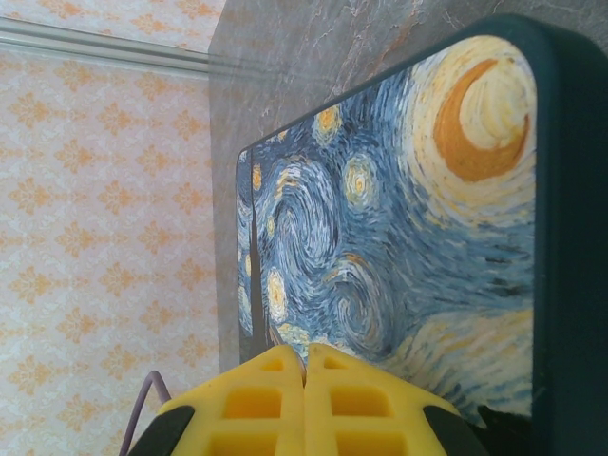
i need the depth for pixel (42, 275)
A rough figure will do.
Approx. 596 millimeters.
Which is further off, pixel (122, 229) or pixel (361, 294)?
Pixel (122, 229).
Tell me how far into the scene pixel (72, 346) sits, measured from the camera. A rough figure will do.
Approx. 605 millimeters.
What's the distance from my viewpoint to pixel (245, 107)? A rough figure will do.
Approx. 454 millimeters.
